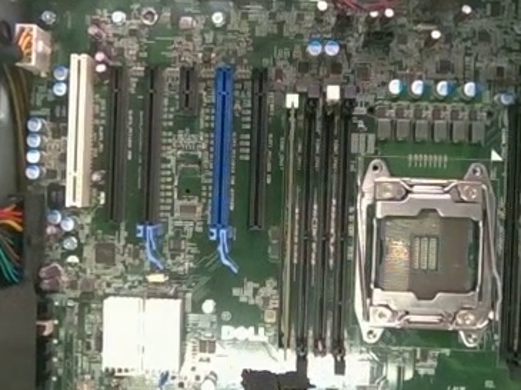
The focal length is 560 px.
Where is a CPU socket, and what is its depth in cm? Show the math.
Pixel: (426, 267)
Edges: (425, 327), (430, 179)
Size in the image = √((430 - 425)² + (327 - 179)²) = 148 px
True size ≈ 8.3 cm
Depth = focal length × true size / size in the image = 560 × 8.3 / 148 = 31.4 cm
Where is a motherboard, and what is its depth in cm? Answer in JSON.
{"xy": [324, 192], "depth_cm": 31.9}
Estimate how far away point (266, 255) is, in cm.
32.2
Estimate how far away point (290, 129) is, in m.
0.317
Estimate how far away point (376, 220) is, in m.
0.314
